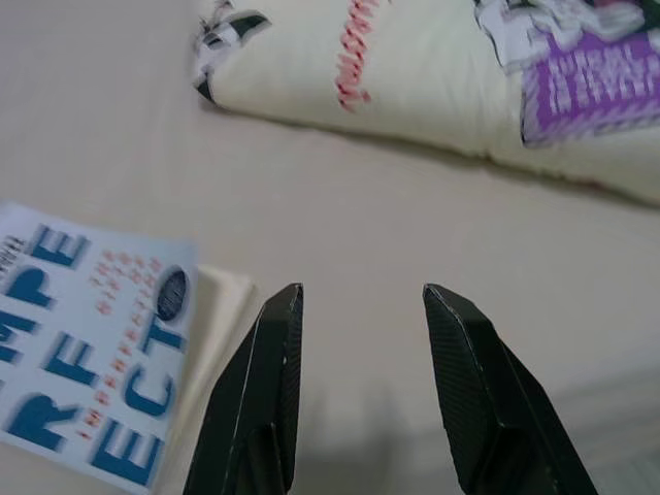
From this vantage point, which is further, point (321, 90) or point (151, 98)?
point (151, 98)

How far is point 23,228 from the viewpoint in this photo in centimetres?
31.1

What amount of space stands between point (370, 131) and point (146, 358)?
27.4cm

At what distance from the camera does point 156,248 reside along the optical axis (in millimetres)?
293

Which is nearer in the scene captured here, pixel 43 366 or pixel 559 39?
pixel 43 366

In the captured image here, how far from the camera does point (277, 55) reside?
0.39m

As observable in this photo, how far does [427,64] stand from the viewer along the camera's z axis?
0.35 m

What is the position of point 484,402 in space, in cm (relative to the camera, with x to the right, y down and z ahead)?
(2.6, 2.7, 7.2)

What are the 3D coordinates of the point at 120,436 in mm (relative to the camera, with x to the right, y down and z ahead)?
(-124, 111, 240)

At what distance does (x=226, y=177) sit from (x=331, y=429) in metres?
0.24

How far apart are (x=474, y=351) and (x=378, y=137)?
358 millimetres

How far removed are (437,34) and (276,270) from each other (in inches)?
9.58

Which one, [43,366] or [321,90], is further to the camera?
[321,90]

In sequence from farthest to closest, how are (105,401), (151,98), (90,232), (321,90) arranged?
(151,98) > (321,90) > (90,232) > (105,401)

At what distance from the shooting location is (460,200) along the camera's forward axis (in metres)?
0.36

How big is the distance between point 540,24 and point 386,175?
0.18 metres

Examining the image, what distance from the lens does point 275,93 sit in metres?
0.40

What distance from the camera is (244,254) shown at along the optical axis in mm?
338

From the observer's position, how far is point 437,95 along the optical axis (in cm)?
34.5

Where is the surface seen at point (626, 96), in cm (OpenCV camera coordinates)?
(21.3, -10.9, 30.1)

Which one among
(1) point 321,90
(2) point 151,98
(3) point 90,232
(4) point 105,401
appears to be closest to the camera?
(4) point 105,401

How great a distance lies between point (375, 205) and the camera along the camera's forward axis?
0.36 metres
